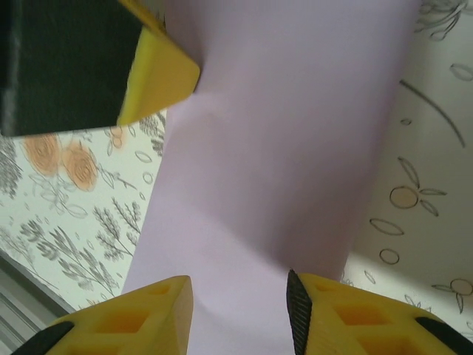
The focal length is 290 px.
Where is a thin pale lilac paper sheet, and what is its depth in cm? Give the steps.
Location: (261, 191)
Edges: (164, 156), (369, 187)
Size in the image = sqrt((369 - 164)^2 + (187 - 156)^2) = 207 px
Actual size: about 9.3 cm
Distance = focal length * actual size / size in the image = 290 * 9.3 / 207 = 13.0 cm
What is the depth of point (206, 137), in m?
0.13
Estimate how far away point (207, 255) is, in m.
0.14
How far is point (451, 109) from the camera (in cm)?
8.8
